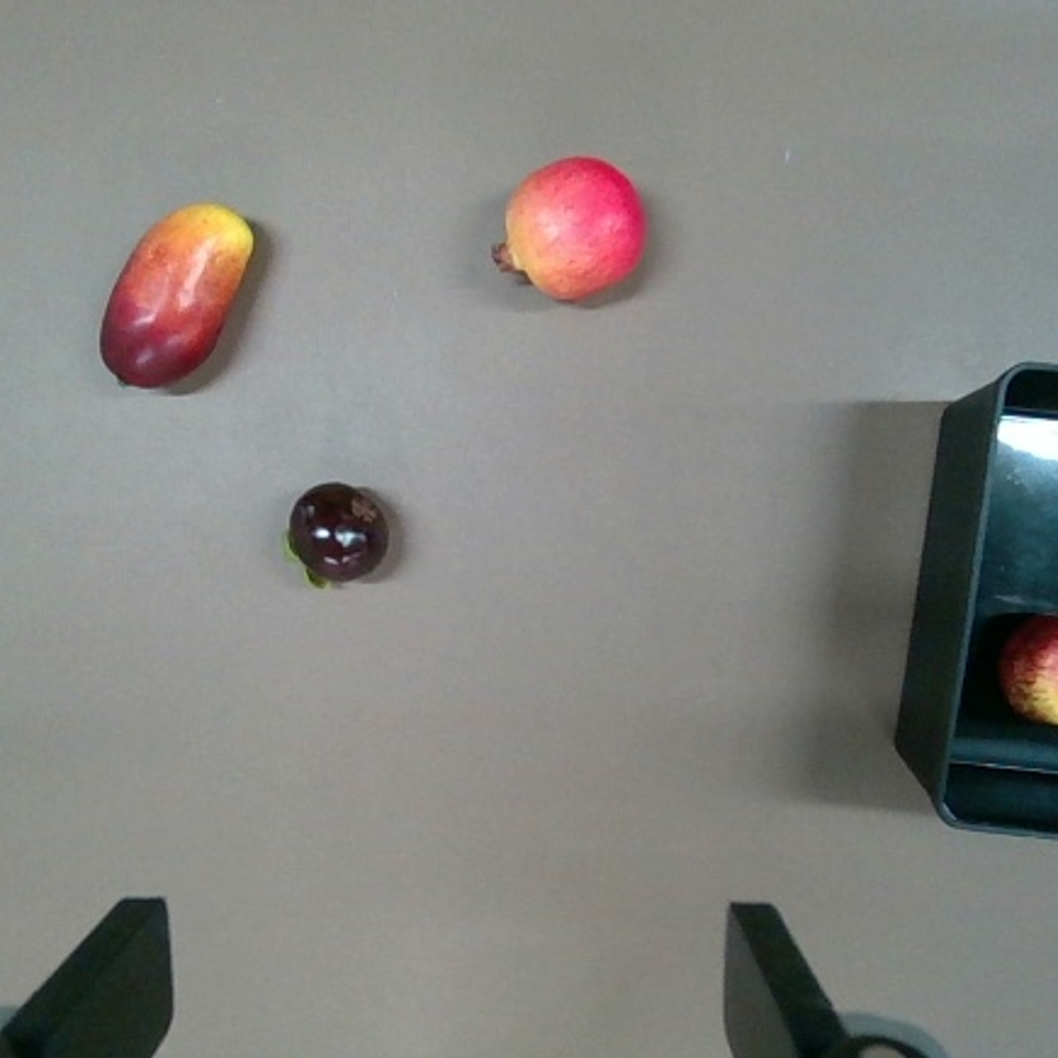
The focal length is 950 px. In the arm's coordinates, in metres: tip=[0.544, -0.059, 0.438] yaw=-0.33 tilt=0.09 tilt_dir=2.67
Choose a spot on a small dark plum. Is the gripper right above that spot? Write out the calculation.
Small dark plum: pixel (339, 533)
Spot straight below the gripper: (555, 638)
Offset right in the picture ≈ -0.124 m
Offset up in the picture ≈ 0.071 m
Picture right, in the arm's axes = (cos(yaw), sin(yaw)) = (cos(-0.33), sin(-0.33)) = (0.946, -0.324)
Picture up, in the arm's axes = (-sin(yaw), cos(yaw)) = (0.324, 0.946)
Move = offset right × picture right + offset up × picture up = -0.124 × (0.946, -0.324) + 0.071 × (0.324, 0.946) = (-0.094, 0.107) m
New position = tip + move = (0.544, -0.059) + (-0.094, 0.107) = (0.450, 0.048) m
Distance to move = √((-0.094)² + 0.107²) = 0.142 m
Lined up (within 0.02 m)? 0.142 ≥ 0.02, so no
